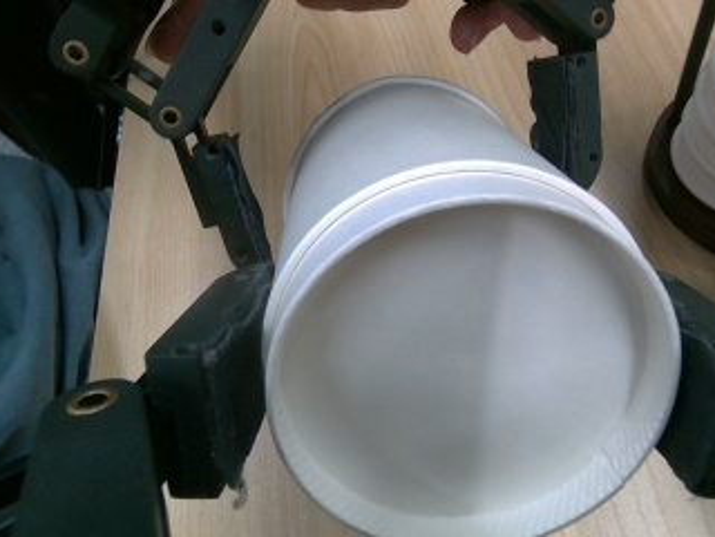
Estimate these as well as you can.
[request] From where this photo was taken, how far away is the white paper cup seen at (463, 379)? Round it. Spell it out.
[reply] seven centimetres
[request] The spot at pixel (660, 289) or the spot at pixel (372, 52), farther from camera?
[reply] the spot at pixel (372, 52)
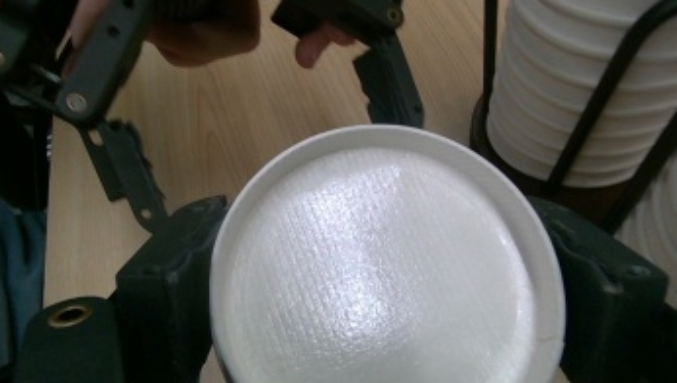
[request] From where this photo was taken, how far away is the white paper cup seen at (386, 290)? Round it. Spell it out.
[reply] eight centimetres
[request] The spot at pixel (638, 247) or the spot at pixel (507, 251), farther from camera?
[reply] the spot at pixel (638, 247)
